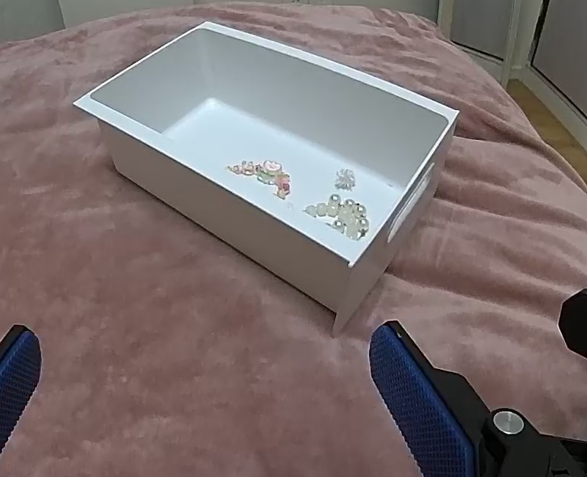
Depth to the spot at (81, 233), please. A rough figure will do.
15 inches.
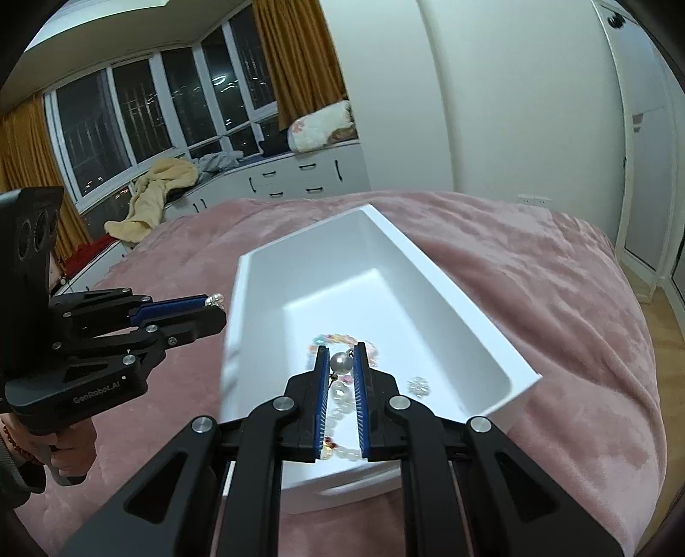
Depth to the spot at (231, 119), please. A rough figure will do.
88 inches.
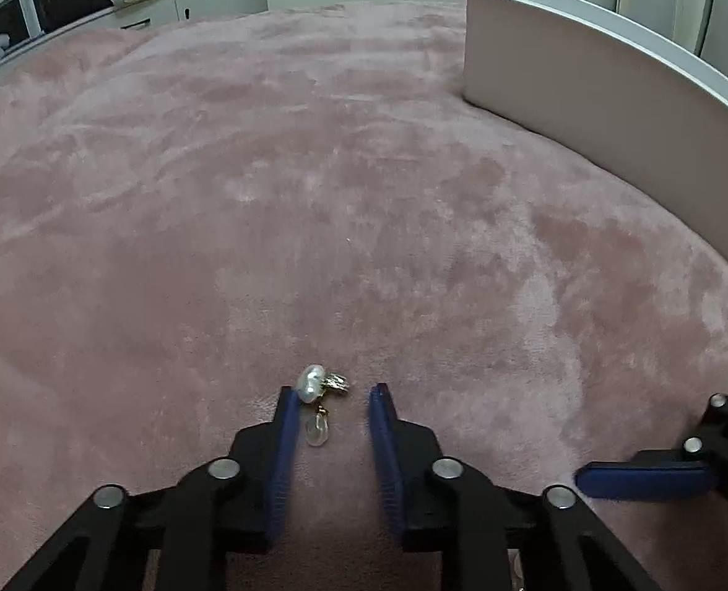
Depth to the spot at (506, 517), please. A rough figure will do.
3 inches.
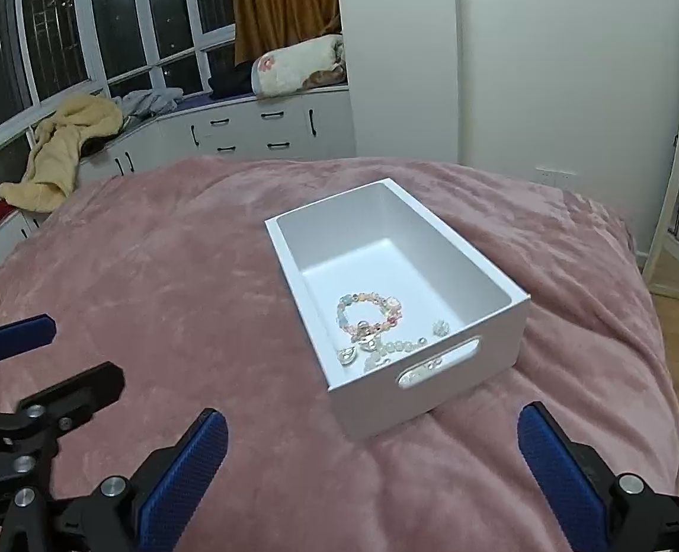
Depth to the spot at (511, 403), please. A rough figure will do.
12 inches.
